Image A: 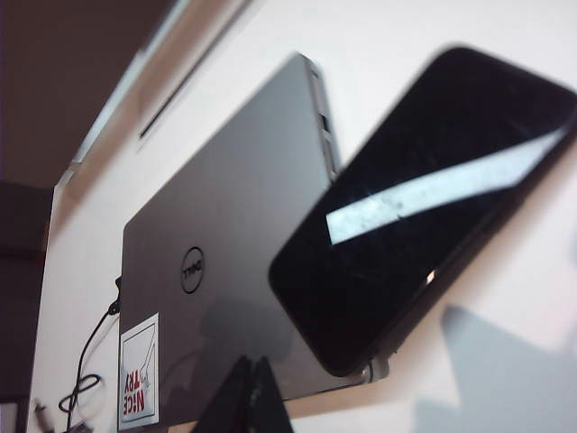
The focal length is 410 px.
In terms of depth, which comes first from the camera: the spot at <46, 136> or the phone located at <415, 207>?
The phone located at <415, 207> is in front.
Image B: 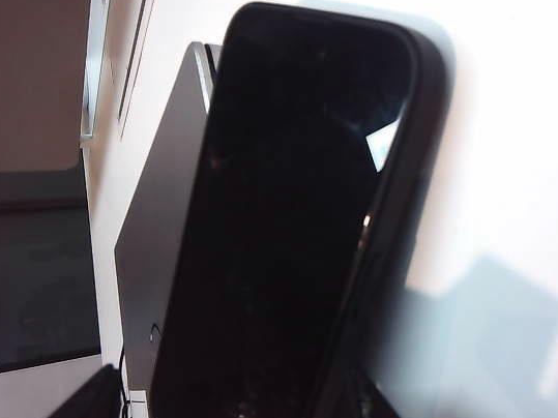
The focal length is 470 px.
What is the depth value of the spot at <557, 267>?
It's roughly 0.08 m from the lens.
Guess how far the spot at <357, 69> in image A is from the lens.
0.28 m.
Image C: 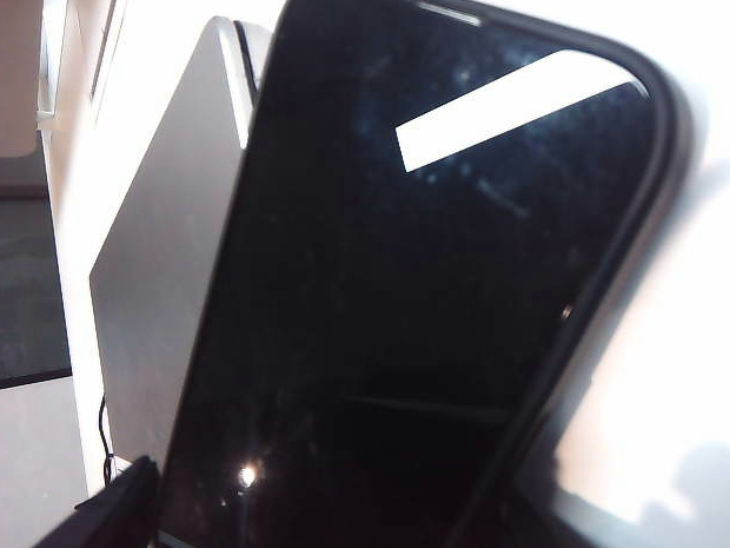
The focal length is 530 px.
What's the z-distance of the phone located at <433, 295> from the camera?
I'd say 0.09 m.
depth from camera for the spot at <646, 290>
Estimated at 0.08 m.
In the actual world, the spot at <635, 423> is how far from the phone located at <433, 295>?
Around 0.03 m.
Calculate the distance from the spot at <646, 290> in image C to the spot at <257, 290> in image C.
Approximately 0.08 m.
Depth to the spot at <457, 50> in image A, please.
I'd say 0.20 m.
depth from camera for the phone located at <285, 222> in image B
0.12 m or so.
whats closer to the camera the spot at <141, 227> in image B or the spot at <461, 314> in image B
the spot at <461, 314> in image B
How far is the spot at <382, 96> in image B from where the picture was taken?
About 0.10 m from the camera.
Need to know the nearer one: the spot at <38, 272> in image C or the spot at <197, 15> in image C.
Pretty sure it's the spot at <197, 15> in image C.
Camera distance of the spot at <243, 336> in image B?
Approximately 0.14 m.
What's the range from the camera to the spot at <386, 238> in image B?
I'd say 0.10 m.
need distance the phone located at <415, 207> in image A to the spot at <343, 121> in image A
I get 0.10 m.
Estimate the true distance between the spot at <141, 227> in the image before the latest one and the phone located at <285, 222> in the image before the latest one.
The distance is about 0.22 m.
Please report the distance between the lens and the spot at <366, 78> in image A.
The camera is 0.27 m from the spot at <366, 78> in image A.
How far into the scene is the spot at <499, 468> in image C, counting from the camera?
Around 0.08 m.
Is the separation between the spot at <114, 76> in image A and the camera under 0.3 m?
nope
